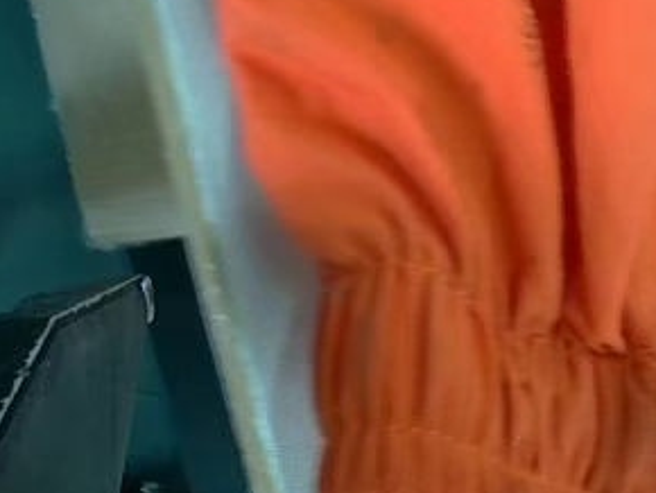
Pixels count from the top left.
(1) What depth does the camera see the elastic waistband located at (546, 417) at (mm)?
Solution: Depth: 111 mm.
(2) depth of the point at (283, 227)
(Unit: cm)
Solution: Close to 11.6 cm.
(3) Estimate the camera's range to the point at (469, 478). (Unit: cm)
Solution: It's roughly 10.7 cm from the lens.
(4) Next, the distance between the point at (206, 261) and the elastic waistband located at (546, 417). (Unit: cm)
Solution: Somewhere around 4.9 cm.
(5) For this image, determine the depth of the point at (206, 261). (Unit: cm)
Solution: About 12.0 cm.
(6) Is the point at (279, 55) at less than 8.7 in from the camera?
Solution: yep
